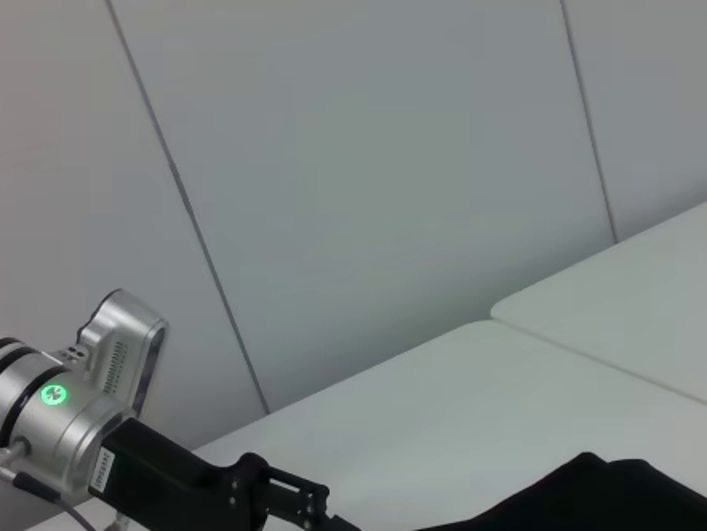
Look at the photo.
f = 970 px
The distance from the camera to pixel 455,355 is 845 millimeters.
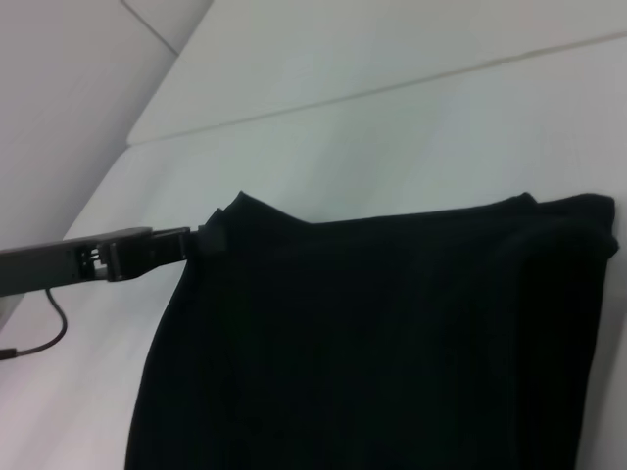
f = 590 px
The distance from the camera to pixel 481,354 is 273 millimeters.
